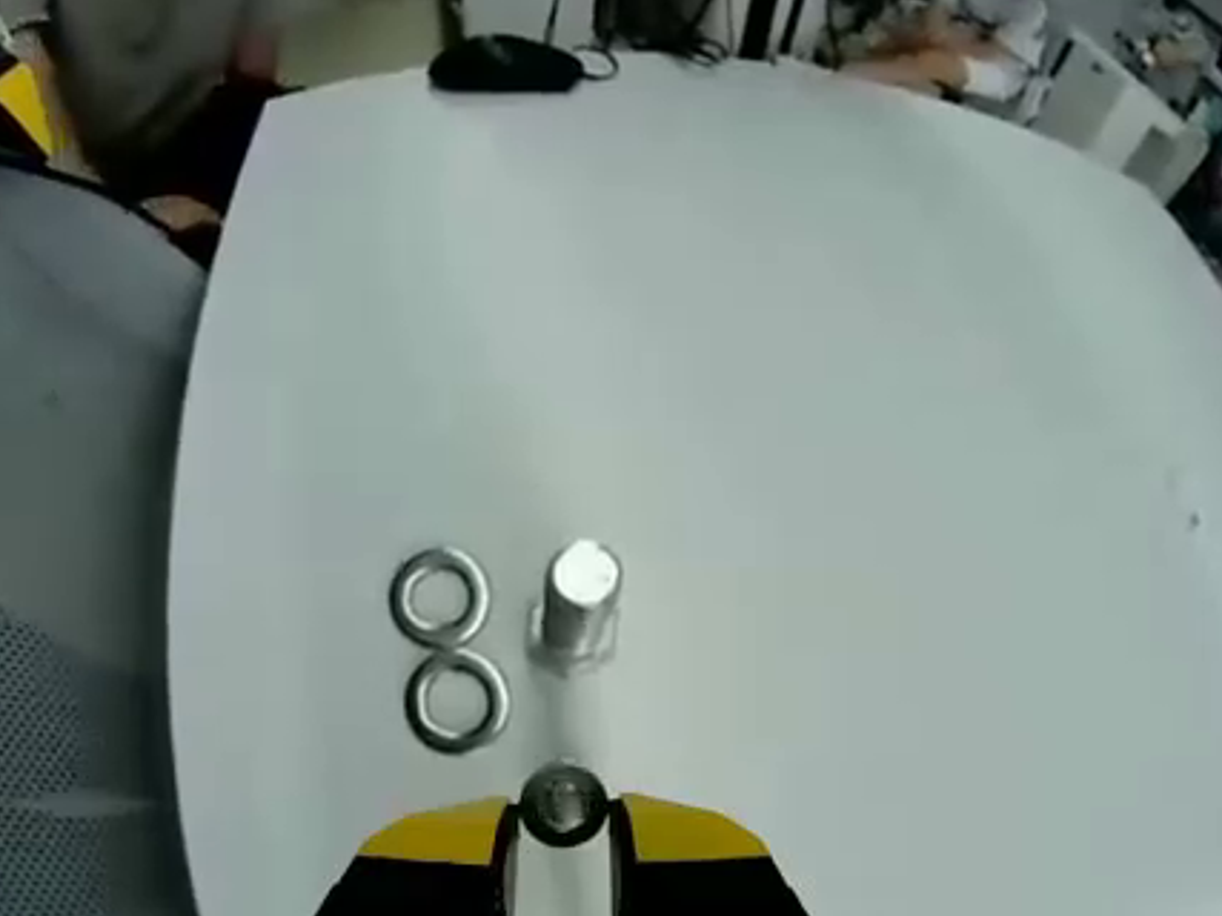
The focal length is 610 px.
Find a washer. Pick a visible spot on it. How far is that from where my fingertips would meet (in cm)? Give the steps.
Where the fingertips would meet: pixel (586, 777), depth ≈ 12.8 cm
Washer: pixel (447, 662), depth ≈ 20.6 cm
Forward = object depth - fingertip depth = 20.6 - 12.8 = 7.8 cm
Right of the fingertips ≈ -4.2 cm
Down from the fingertips ≈ -0.9 cm
Distance = √(forward² + right² + down²) = √(7.8² + (-4.2)² + (-0.9)²) = 8.9 cm
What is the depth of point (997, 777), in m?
0.18
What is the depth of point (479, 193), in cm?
30.4
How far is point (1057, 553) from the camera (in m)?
0.22
